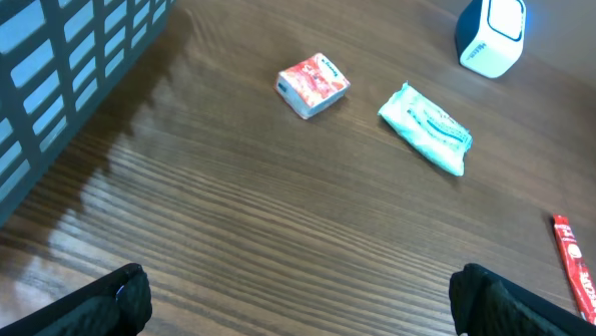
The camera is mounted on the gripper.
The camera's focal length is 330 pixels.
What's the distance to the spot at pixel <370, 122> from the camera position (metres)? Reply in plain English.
The camera is separated from the spot at pixel <370, 122> by 0.394 m.

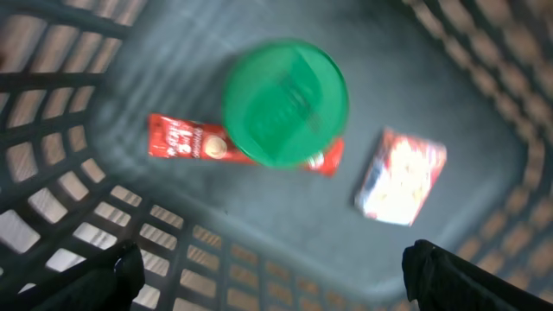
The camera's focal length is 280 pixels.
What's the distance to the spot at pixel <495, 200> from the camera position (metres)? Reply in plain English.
The camera is separated from the spot at pixel <495, 200> by 0.283 m.

